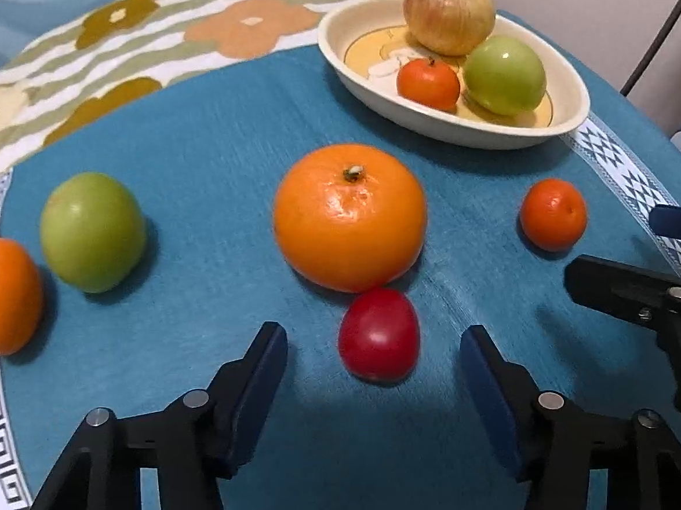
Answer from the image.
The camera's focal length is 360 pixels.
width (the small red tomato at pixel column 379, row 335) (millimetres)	29
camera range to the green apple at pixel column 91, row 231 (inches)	4.3
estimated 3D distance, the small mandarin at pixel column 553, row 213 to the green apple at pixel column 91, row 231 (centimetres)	20.1
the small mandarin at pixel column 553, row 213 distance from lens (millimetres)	152
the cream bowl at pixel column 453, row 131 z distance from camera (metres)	0.172
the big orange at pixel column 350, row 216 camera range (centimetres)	11.5
